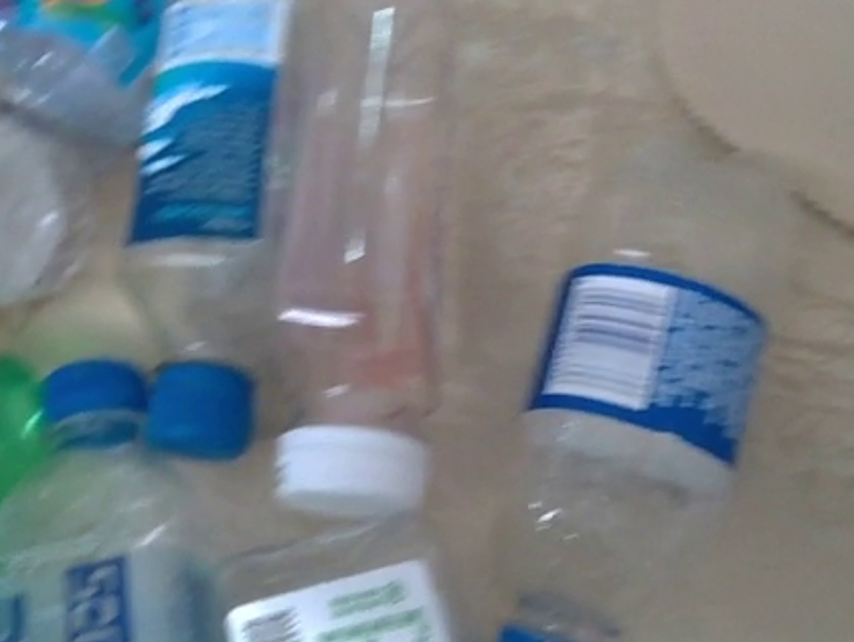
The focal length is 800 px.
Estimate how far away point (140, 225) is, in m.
0.233
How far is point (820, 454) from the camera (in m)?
0.234
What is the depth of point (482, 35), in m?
0.303
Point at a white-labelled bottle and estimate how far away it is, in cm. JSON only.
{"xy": [656, 337], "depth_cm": 19.8}
